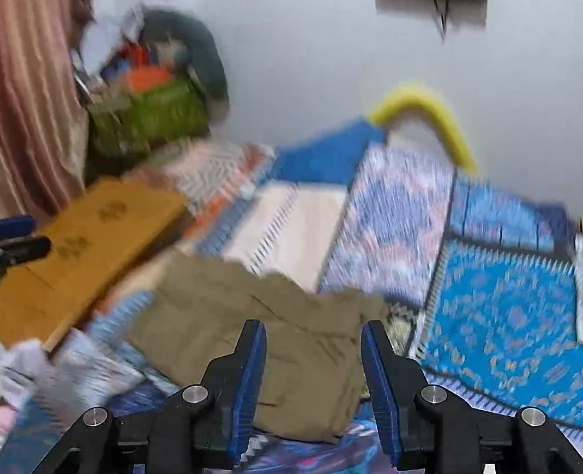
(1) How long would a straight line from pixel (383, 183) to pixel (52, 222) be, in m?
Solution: 0.81 m.
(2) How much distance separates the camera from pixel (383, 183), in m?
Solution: 0.58 m.
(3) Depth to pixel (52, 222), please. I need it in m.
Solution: 0.73 m.
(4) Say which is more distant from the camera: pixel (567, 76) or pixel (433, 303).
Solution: Pixel (567, 76).
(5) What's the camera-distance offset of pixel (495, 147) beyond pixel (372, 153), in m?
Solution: 0.55 m.
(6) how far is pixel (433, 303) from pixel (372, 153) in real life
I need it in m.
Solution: 0.33 m.
